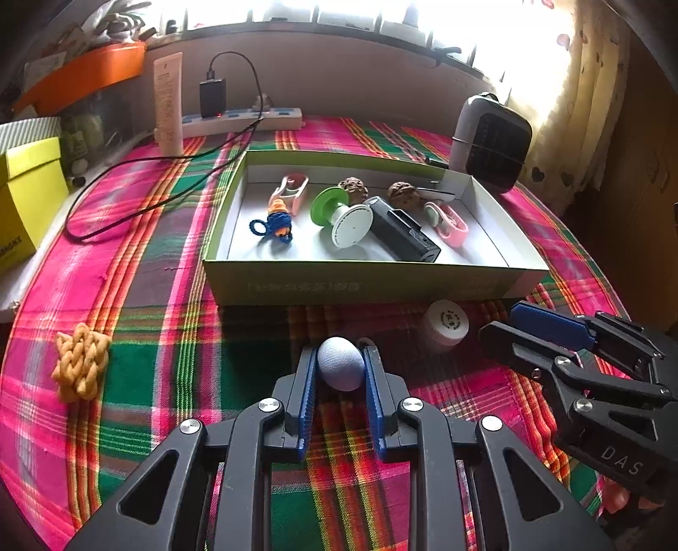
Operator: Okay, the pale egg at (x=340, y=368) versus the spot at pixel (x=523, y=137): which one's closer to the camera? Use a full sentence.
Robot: Of the pale egg at (x=340, y=368) and the spot at pixel (x=523, y=137), the lower depth value goes to the pale egg at (x=340, y=368).
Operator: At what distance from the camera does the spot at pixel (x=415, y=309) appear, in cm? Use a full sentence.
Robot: The spot at pixel (x=415, y=309) sits 15.9 cm from the camera.
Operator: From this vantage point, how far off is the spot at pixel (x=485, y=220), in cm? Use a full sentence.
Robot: In camera coordinates, the spot at pixel (x=485, y=220) has a depth of 23.7 cm.
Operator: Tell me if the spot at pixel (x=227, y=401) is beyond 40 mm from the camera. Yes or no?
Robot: Yes
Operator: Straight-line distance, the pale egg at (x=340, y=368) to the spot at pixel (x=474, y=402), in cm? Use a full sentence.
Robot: The distance of the pale egg at (x=340, y=368) from the spot at pixel (x=474, y=402) is about 8.4 cm.
